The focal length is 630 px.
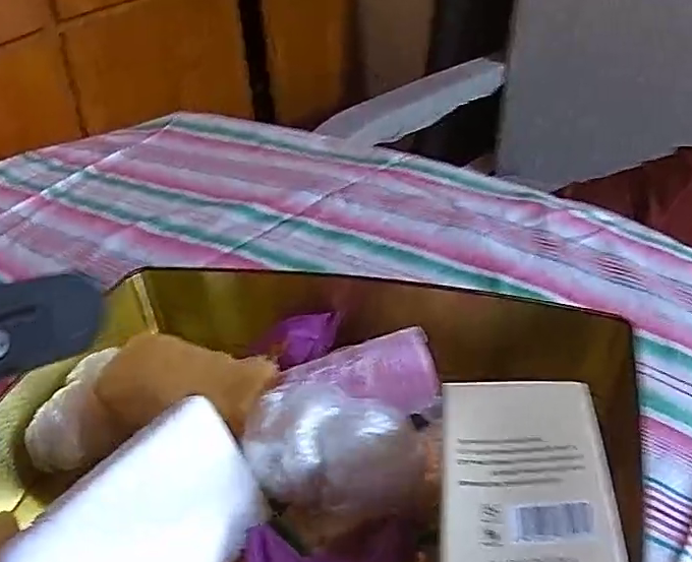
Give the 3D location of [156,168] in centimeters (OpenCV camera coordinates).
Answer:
(-20.2, -12.8, 65.0)

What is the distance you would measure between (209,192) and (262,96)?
76.0 cm

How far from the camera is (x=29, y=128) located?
2.848ft

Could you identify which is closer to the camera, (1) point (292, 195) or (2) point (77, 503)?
(2) point (77, 503)

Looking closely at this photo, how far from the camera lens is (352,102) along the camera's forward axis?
1.51 m

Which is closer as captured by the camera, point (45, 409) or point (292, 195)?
point (45, 409)

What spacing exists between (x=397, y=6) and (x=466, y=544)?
4.661ft

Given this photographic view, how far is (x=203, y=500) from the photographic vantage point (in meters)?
0.20

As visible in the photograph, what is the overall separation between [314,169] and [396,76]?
977mm

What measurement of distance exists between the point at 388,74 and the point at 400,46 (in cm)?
8.2

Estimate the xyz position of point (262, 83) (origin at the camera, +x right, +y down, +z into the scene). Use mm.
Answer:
(-169, -415, 1250)

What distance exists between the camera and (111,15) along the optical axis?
0.93m

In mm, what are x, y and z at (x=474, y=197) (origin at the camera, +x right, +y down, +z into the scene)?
(104, -70, 502)

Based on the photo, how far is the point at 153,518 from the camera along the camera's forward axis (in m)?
0.19

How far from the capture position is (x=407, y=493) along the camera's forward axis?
21.4 cm

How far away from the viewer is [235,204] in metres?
0.54

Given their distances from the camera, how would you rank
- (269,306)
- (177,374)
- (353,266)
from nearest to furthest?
(177,374)
(269,306)
(353,266)

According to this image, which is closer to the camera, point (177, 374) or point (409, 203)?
point (177, 374)

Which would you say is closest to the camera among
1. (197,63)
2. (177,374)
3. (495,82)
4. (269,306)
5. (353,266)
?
(177,374)

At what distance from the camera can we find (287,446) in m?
0.22

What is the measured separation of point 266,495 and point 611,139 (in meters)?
0.88

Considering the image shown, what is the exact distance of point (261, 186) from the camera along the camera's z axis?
0.57m

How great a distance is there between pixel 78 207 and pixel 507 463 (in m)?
0.54
